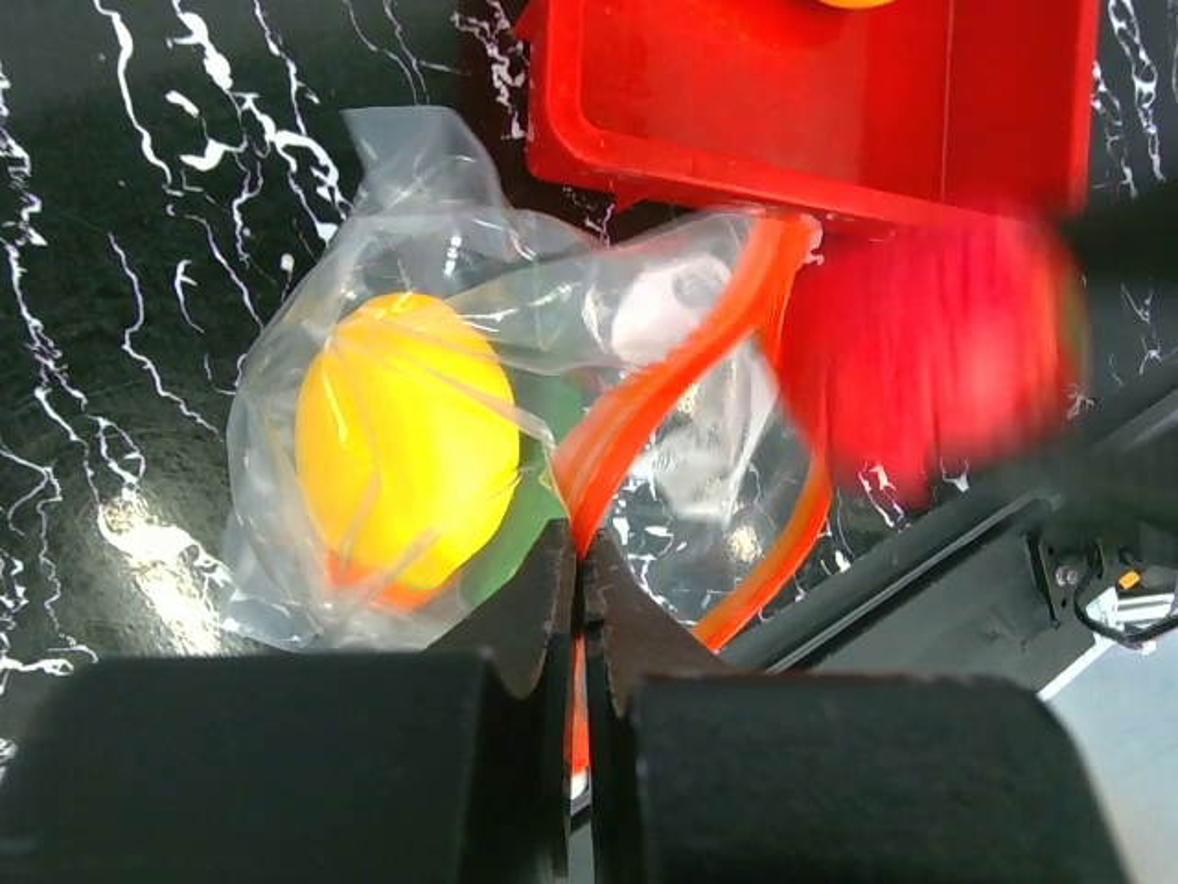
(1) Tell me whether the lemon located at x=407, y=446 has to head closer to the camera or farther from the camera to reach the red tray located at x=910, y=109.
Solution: farther
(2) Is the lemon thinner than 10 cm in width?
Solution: Yes
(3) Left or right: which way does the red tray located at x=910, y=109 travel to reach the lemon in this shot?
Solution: left
